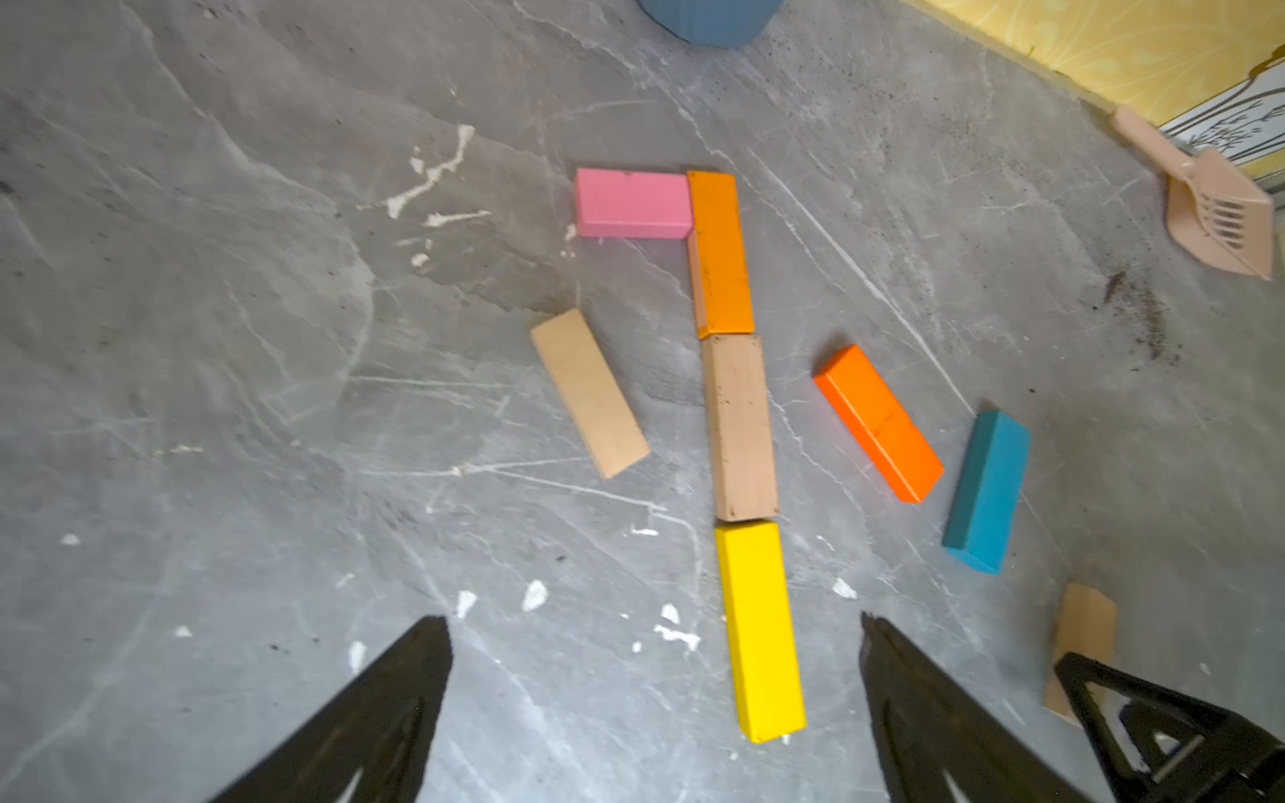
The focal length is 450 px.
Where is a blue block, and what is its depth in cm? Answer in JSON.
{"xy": [988, 490], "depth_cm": 27.0}
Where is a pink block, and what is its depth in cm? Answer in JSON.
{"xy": [633, 203], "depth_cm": 23.3}
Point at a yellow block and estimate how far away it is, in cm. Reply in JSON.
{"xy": [760, 630], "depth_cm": 21.6}
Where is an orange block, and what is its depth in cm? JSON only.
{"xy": [723, 253], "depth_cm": 24.4}
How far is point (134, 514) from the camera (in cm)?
17.0
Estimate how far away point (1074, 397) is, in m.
0.323
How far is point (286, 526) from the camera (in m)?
0.182
